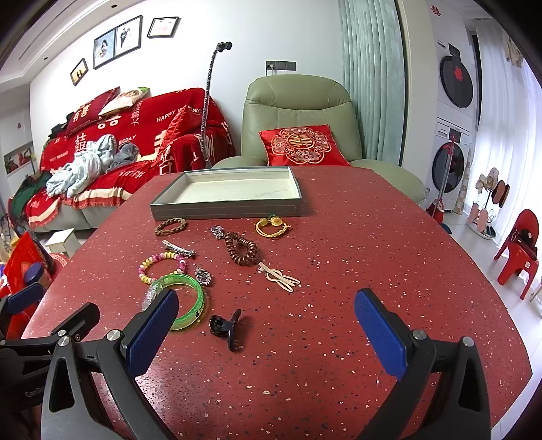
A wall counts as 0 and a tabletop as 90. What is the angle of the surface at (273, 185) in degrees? 89
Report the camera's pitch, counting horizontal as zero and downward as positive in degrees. 30
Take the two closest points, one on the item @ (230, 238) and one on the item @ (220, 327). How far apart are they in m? 0.081
